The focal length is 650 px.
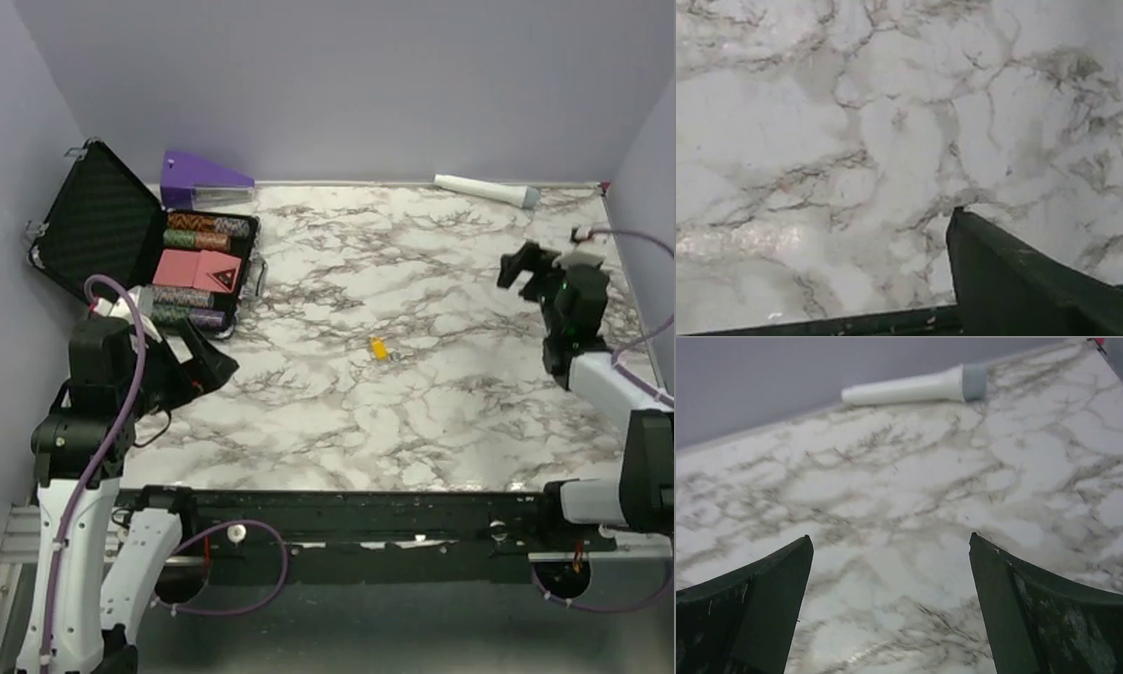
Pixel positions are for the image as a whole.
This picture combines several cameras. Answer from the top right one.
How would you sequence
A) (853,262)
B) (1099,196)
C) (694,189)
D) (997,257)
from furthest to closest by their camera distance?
(1099,196) → (853,262) → (694,189) → (997,257)

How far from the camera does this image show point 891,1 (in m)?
0.460

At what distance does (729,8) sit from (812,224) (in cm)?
15.1

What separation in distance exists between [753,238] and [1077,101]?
34.7 cm

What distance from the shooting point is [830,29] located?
1.400ft

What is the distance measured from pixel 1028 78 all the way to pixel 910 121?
0.447ft

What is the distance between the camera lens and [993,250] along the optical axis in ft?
0.407

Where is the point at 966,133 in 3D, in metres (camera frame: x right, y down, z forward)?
(0.051, -0.028, 0.524)

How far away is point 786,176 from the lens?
0.416m

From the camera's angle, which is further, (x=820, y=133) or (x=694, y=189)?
(x=820, y=133)

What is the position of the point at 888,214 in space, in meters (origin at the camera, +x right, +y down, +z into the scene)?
(-0.009, 0.034, 0.479)

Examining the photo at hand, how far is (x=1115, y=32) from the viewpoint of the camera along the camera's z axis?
0.647 metres

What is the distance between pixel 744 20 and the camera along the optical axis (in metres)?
0.383

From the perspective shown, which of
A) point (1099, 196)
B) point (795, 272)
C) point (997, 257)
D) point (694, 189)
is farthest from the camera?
point (1099, 196)

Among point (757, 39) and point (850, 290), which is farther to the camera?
point (850, 290)

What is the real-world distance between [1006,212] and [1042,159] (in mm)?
62

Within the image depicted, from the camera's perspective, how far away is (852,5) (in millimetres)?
436

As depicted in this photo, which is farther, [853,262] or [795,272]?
[853,262]

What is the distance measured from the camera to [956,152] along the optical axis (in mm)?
519

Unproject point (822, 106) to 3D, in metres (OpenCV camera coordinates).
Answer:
(-0.052, -0.041, 0.429)

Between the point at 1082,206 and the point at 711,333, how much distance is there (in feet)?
1.252

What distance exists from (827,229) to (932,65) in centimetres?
14.7

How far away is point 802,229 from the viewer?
428 mm
